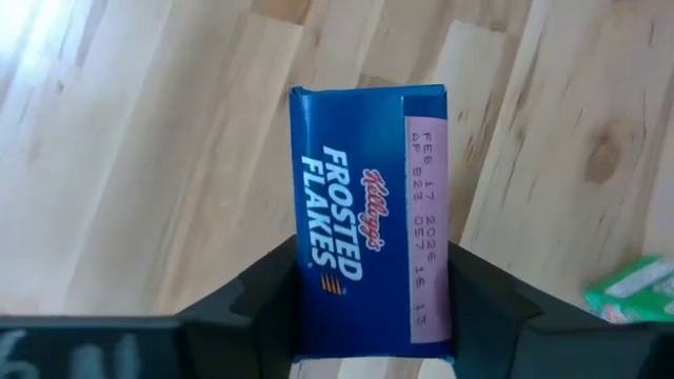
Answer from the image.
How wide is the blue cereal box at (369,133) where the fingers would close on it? Roughly 3.6 cm.
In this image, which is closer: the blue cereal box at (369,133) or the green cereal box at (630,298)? The blue cereal box.
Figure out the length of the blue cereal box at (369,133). Roughly 6.3 cm.
